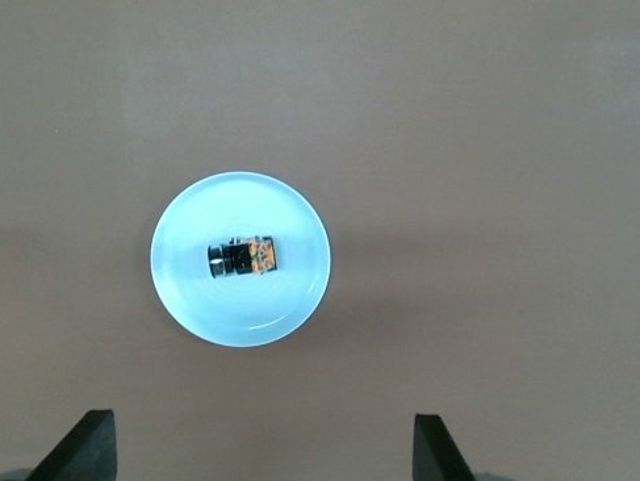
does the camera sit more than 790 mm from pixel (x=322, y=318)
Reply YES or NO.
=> NO
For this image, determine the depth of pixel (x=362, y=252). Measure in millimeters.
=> about 548 mm
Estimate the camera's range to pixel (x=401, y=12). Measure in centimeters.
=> about 50.9 cm
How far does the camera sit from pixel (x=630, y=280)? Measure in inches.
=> about 22.8 in
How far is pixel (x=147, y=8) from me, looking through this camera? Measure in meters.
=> about 0.488 m
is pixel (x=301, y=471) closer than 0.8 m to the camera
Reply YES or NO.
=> YES
